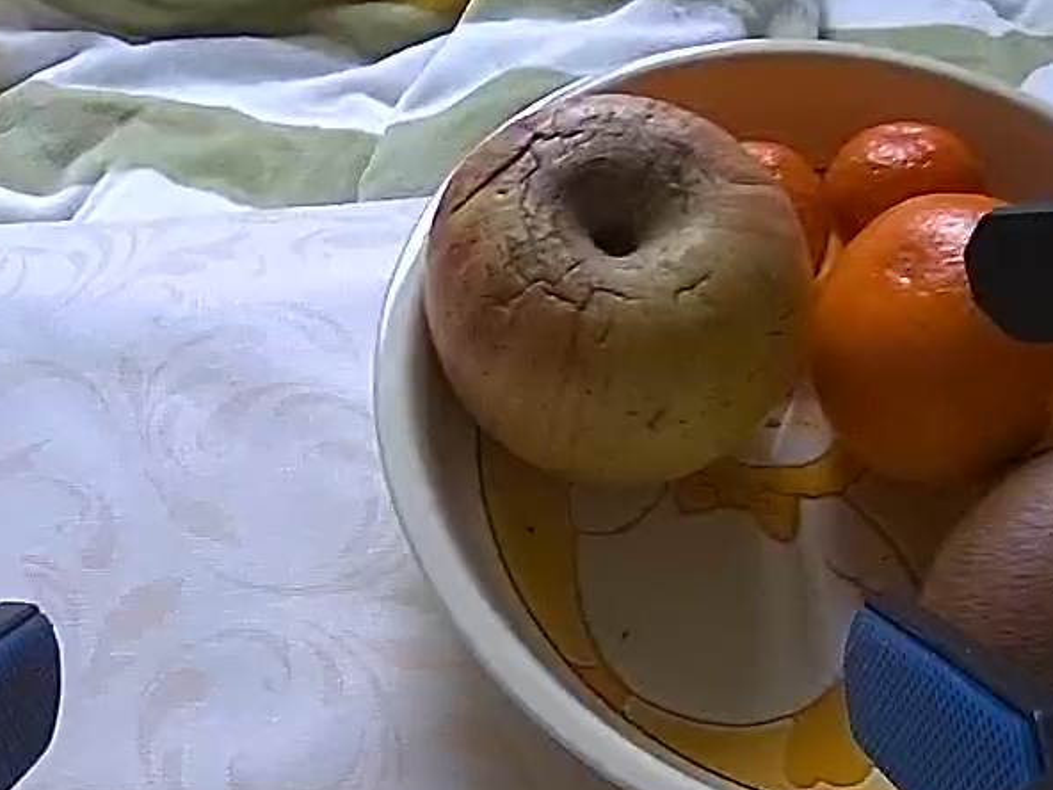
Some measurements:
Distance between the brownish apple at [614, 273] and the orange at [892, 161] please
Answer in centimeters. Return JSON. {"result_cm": 9.3}
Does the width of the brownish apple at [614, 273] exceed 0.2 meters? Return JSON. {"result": false}
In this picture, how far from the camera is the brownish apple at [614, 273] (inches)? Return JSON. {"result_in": 8.7}
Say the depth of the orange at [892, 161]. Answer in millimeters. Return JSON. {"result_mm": 278}
